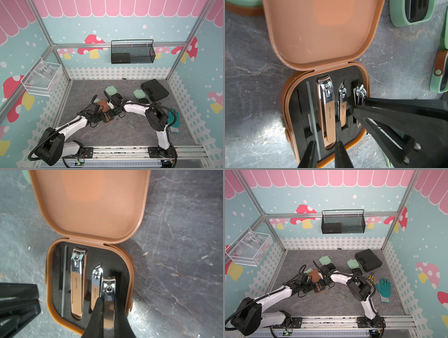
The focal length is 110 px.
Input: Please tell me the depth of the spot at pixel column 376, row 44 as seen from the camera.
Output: approximately 17.9 centimetres
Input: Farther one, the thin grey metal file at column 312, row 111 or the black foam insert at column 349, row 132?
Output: the black foam insert
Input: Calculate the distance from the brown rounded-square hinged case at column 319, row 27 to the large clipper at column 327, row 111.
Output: approximately 7.7 centimetres
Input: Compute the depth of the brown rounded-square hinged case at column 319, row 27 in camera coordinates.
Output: approximately 9.1 centimetres
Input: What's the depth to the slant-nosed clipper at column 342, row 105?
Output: approximately 14.1 centimetres
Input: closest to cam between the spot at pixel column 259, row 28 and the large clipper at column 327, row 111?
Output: the spot at pixel column 259, row 28
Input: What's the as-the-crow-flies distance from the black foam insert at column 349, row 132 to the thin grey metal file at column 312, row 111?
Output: approximately 7.0 centimetres
